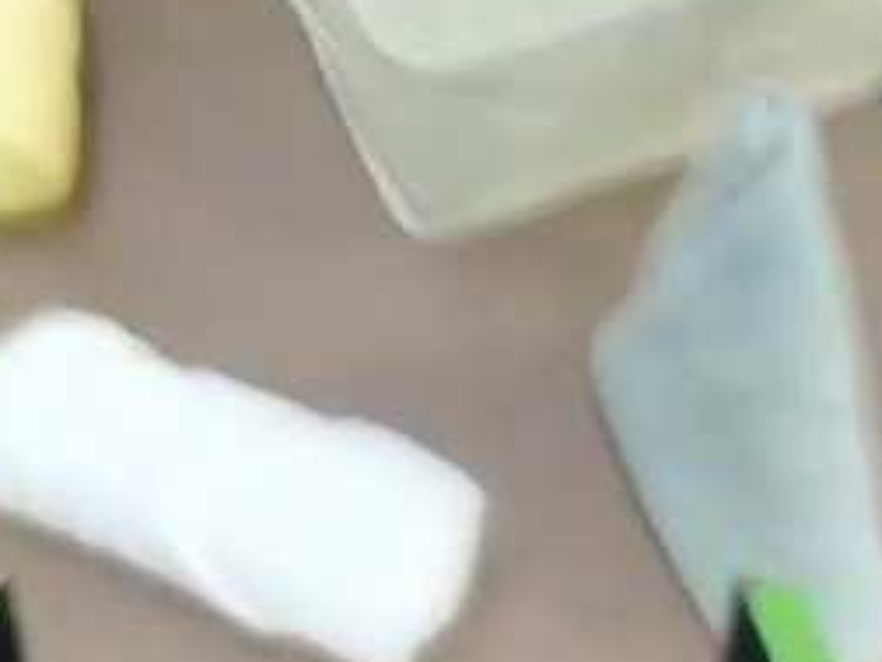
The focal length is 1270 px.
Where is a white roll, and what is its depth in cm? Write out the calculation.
Pixel: (327, 534)
Edge pixels: (161, 575), (235, 382)
Size in pixels = √((235 - 161)² + (575 - 382)²) = 207 px
Real size ≈ 8.1 cm
Distance from the camera = focal length · real size / size in pixels = 1270 · 8.1 / 207 = 49.7 cm
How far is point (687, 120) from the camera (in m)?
0.555
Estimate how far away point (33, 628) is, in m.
0.528
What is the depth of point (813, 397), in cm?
40.9
